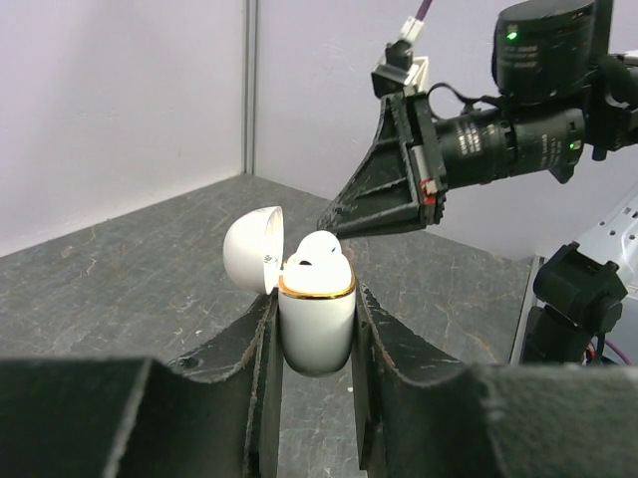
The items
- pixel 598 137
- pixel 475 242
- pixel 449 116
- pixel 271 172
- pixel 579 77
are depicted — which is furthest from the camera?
pixel 271 172

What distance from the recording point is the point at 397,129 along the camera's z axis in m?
0.304

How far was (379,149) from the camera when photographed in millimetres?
310

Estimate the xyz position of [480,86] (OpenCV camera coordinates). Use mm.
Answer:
(287, -285, 713)

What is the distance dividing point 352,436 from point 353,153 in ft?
2.101

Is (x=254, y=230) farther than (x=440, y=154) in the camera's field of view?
No

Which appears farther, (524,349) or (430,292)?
(430,292)

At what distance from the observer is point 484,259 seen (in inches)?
29.40

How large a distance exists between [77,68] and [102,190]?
8.41 inches

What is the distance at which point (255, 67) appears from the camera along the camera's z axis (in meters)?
0.939

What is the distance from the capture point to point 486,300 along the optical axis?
626 millimetres

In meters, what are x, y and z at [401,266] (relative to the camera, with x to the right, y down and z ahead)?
(0.135, 0.045, 0.690)

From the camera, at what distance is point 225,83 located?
907 millimetres

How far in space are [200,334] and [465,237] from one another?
589 mm

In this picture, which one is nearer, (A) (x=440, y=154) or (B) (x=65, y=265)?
(A) (x=440, y=154)

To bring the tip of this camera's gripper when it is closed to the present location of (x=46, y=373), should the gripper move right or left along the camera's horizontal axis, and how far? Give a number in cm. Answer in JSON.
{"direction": "left", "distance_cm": 2.2}

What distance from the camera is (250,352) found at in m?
0.083

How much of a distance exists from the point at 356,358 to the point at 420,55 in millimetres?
764

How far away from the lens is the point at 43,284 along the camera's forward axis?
54.2 centimetres

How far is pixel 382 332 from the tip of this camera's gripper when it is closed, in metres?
0.056

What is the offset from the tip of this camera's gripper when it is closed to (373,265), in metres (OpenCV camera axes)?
(0.086, 0.024, 0.534)

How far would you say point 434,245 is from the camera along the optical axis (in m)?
0.775

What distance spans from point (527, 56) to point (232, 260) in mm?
247

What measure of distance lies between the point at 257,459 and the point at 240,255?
52mm

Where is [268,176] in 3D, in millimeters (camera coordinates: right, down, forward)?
(-149, -171, 1041)

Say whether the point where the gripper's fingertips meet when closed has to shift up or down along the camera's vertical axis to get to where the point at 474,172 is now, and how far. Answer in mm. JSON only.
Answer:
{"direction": "up", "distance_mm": 70}

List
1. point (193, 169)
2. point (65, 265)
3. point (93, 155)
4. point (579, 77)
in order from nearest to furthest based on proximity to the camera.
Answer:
1. point (579, 77)
2. point (65, 265)
3. point (93, 155)
4. point (193, 169)
